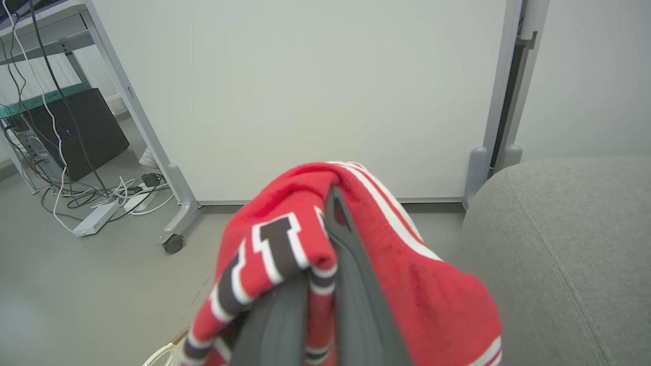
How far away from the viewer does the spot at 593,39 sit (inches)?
That's 18 in.
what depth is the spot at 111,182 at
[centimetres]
Its depth is about 141 cm.
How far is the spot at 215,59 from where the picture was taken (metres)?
0.62 m from the camera.
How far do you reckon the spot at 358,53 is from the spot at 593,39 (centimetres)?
Best guess: 48 cm.
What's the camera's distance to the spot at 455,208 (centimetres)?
The depth is 80 cm.
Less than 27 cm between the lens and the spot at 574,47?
No.
